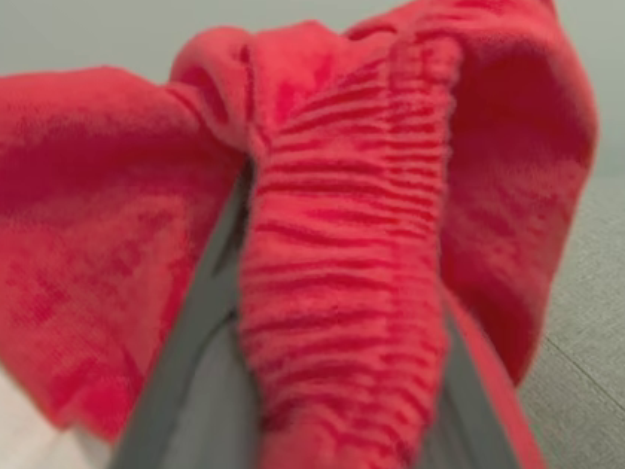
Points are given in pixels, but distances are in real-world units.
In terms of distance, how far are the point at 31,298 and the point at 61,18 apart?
502mm

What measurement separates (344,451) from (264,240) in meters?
0.022

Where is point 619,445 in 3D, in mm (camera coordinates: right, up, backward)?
(173, -117, -430)

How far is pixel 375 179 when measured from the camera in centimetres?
7.6

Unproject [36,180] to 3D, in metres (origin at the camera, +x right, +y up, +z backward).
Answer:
(-0.038, 0.007, -0.100)

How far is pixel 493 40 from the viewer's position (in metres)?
0.086

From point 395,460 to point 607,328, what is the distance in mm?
446

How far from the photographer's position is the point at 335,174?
77 mm

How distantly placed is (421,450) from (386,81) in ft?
0.125

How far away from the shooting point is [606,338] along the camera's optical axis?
1.536ft

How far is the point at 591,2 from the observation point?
2.889 feet

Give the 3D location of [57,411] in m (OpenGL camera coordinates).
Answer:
(-0.035, -0.024, -0.102)

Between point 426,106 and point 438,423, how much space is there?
0.032 metres

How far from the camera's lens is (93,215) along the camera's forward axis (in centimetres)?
10.2

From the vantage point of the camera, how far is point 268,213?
0.077 meters

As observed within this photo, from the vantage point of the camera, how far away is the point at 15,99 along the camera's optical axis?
99 mm

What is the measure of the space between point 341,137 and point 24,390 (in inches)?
2.25

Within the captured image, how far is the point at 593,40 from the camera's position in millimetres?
925
